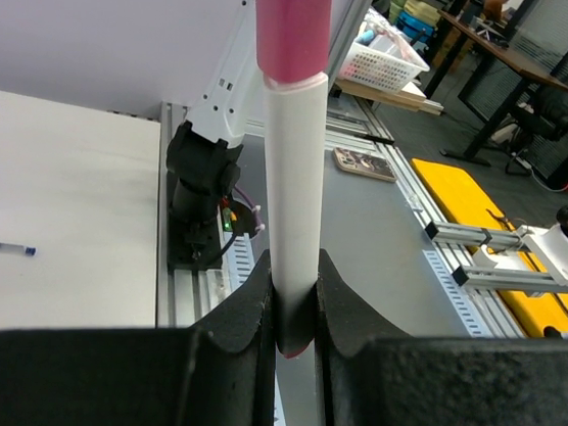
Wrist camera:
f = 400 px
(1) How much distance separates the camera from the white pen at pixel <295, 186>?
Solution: 9.1 cm
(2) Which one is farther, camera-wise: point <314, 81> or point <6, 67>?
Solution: Point <6, 67>
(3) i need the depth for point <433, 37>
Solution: 416.6 cm
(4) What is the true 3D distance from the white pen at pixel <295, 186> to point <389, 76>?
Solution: 104.2 cm
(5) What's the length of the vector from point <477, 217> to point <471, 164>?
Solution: 182.6 cm
